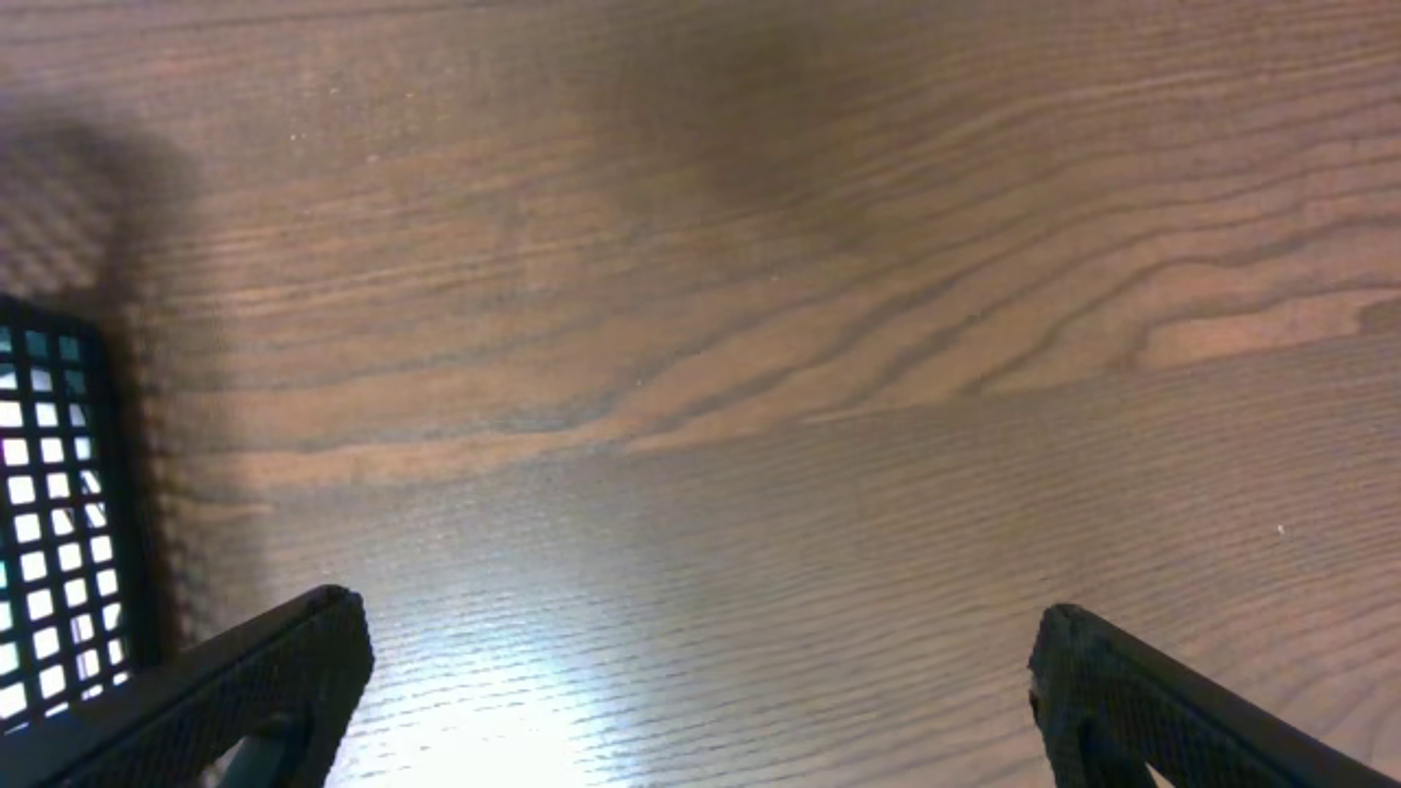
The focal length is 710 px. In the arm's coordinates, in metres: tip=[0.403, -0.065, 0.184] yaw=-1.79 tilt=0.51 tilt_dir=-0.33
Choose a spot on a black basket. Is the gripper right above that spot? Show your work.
Black basket: pixel (79, 638)
Where the gripper would land: (667, 514)
Offset right in the image ~ -0.198 m
Offset up in the image ~ -0.038 m
Image right, in the arm's axes = (cos(yaw), sin(yaw)) = (cos(-1.79), sin(-1.79)) = (-0.217, -0.976)
Image up, in the arm's axes = (-sin(yaw), cos(yaw)) = (0.976, -0.217)
Move = offset right * image right + offset up * image up = -0.198 * (-0.217, -0.976) + (-0.038) * (0.976, -0.217) = (0.006, 0.201) m
New position = tip + move = (0.403, -0.065) + (0.006, 0.201) = (0.409, 0.136) m
Length of the move = sqrt(0.006**2 + 0.201**2) = 0.201 m
Lined up (within 0.02 m)? 0.201 >= 0.02, so no
